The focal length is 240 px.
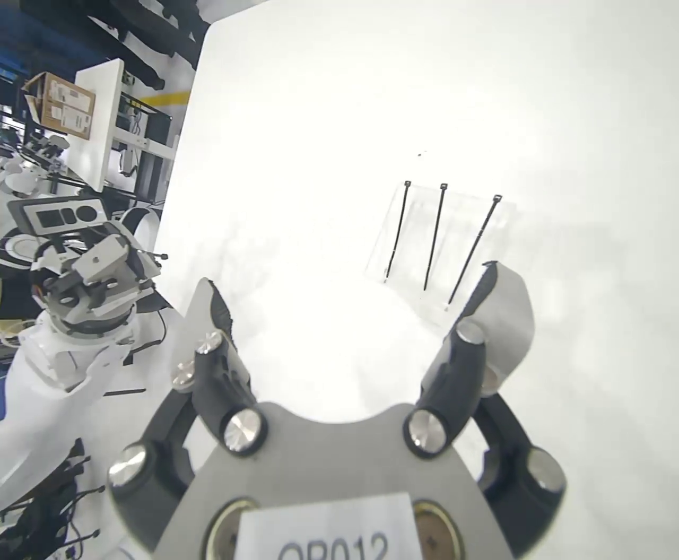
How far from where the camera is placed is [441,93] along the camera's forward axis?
235 mm

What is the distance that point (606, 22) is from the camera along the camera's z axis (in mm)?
172

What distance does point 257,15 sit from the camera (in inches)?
15.27

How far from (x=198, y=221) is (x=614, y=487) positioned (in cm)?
63.3

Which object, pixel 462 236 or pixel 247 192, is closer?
pixel 462 236

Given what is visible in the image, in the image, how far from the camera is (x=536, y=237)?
193 mm

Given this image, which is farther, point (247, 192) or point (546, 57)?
point (247, 192)

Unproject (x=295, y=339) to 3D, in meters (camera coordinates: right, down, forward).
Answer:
(-0.086, 0.107, 0.326)

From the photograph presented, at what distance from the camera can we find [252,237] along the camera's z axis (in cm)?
38.6

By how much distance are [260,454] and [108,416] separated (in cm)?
386.6

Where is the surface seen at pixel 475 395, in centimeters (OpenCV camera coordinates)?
(3.5, 4.0, 7.1)

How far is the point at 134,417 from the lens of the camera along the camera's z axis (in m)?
2.141

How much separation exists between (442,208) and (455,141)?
6.5 centimetres

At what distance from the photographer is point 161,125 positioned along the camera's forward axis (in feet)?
6.410

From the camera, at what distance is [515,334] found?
0.077 metres

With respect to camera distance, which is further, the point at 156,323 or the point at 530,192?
the point at 156,323

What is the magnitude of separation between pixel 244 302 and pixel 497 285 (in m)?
0.397

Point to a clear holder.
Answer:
[461, 212]
